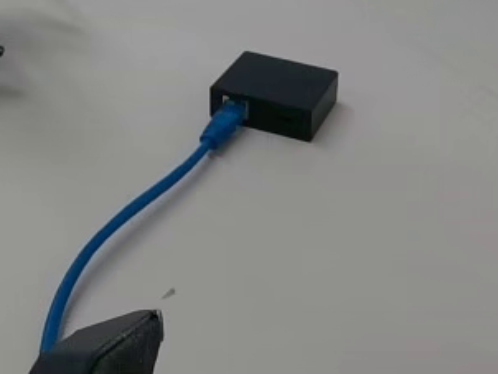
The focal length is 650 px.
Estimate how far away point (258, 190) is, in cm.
29.7
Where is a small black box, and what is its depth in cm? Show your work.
Pixel: (289, 96)
Edges: (216, 82), (330, 108)
Size in the image = sqrt((330 - 216)**2 + (108 - 82)**2) = 117 px
Physical size ~ 5.9 cm
Depth = focal length * physical size / size in the image = 650 * 5.9 / 117 = 32.8 cm
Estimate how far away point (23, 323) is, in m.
0.24
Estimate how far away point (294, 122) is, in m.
0.32
